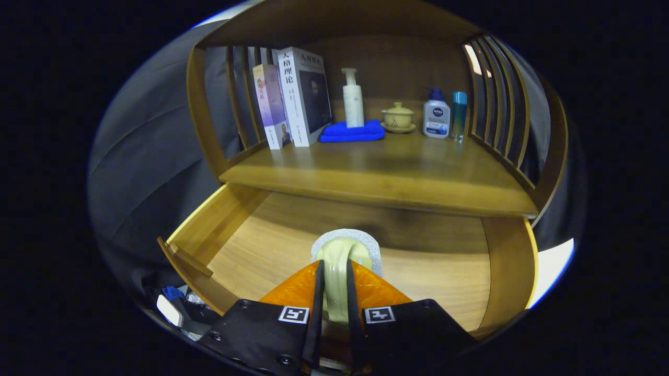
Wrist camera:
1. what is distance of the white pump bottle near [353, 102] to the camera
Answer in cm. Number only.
32.5
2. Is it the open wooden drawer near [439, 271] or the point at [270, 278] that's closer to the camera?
open wooden drawer near [439, 271]
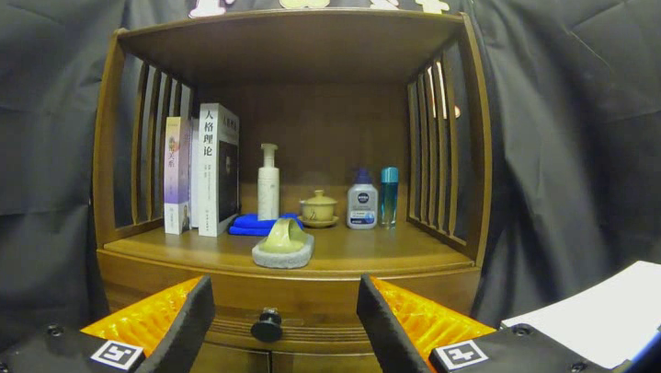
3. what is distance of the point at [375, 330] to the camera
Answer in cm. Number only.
11.6
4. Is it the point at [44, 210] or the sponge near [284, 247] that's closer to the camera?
sponge near [284, 247]
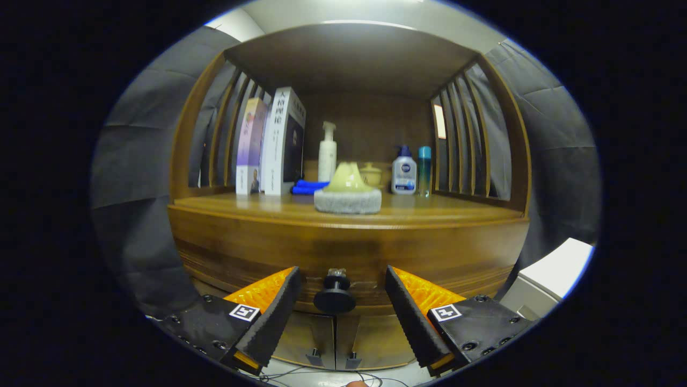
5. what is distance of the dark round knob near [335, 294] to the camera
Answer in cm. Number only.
11.5
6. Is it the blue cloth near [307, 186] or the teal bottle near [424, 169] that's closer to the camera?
blue cloth
